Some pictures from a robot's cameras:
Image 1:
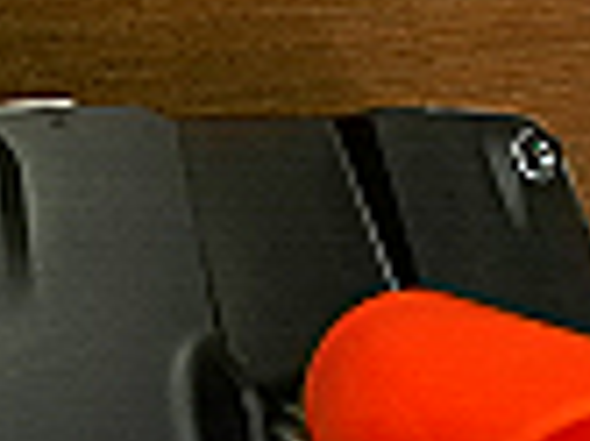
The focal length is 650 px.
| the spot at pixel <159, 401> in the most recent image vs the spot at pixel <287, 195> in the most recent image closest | The spot at pixel <159, 401> in the most recent image |
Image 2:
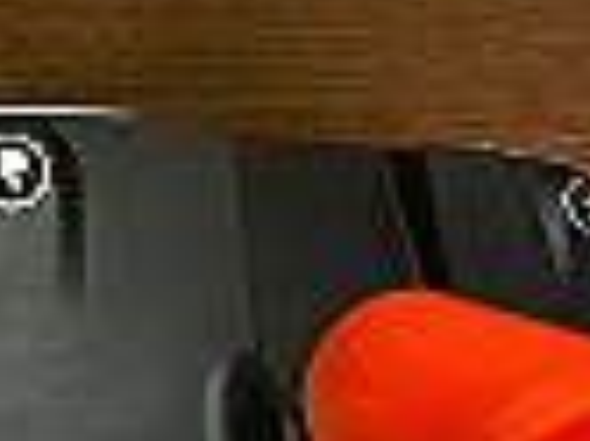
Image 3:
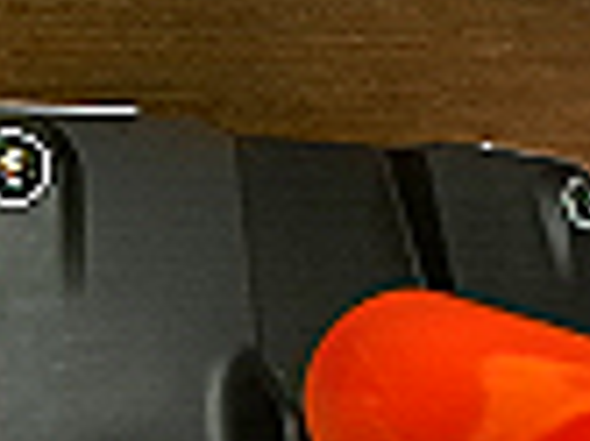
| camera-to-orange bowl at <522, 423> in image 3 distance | 10.7 centimetres |
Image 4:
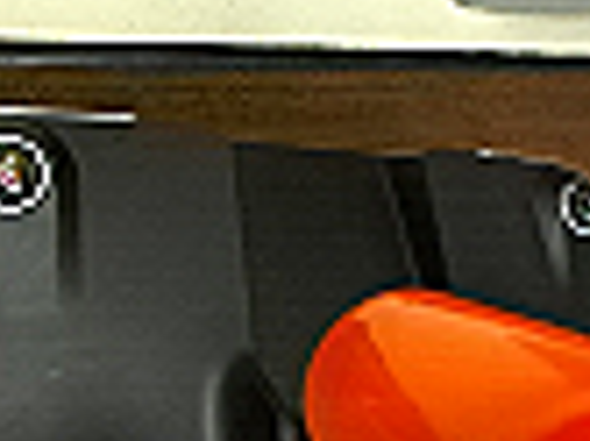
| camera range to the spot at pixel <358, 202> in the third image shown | 63.0 centimetres |
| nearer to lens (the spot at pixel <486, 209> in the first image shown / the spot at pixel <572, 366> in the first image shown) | The spot at pixel <572, 366> in the first image shown |
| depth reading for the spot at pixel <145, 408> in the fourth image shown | 42.7 centimetres |
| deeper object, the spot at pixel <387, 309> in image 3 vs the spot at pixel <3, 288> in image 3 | The spot at pixel <3, 288> in image 3 |
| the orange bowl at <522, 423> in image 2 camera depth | 11.5 centimetres |
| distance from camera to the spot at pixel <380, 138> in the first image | 62.0 centimetres |
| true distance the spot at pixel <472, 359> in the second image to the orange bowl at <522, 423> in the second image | 3.0 centimetres |
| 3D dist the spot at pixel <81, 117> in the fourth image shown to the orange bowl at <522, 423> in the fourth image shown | 43.3 centimetres |
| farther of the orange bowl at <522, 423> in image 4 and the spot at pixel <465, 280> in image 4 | The spot at pixel <465, 280> in image 4 |
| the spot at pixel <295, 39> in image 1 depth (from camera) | 90.7 centimetres |
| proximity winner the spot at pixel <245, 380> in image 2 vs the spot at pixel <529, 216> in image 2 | The spot at pixel <245, 380> in image 2 |
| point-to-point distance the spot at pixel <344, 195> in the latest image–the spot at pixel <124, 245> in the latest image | 23.7 centimetres |
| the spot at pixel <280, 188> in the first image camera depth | 59.7 centimetres |
